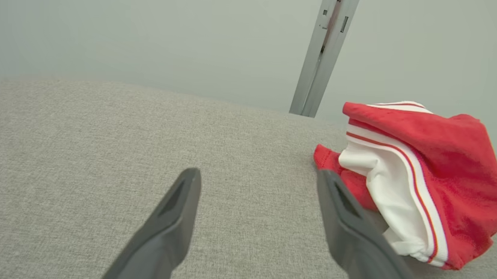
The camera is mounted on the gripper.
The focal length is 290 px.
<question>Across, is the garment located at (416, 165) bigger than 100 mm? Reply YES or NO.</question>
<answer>YES</answer>
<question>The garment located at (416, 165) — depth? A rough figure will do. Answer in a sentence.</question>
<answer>From where the picture was taken, the garment located at (416, 165) is about 0.24 m away.</answer>
